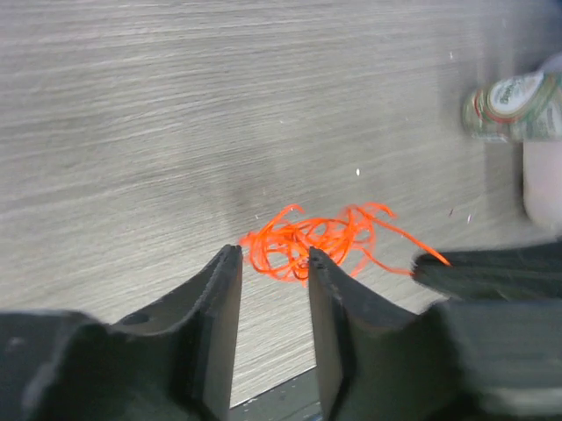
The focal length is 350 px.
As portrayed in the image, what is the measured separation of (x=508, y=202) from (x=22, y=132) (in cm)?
52.7

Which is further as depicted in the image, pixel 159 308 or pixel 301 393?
pixel 301 393

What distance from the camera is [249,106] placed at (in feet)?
0.931

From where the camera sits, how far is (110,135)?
24.3cm

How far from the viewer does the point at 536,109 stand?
12.58 inches

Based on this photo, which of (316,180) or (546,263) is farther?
(316,180)

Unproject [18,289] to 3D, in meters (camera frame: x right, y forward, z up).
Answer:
(-0.181, 0.234, -0.053)

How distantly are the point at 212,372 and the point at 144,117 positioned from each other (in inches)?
8.53

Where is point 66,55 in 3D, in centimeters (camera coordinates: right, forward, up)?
(-14.2, 22.5, 10.4)

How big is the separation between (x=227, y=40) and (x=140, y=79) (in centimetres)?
7.4

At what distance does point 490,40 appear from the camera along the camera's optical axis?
0.392 m

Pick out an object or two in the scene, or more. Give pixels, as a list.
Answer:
- cables [312,239]

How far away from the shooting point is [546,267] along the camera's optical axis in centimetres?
14.3

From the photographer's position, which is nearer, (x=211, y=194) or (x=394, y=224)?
(x=211, y=194)

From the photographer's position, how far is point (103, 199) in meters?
0.248

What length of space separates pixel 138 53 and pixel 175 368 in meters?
0.248

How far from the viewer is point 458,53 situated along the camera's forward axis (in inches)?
14.72

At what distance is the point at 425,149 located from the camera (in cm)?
37.5
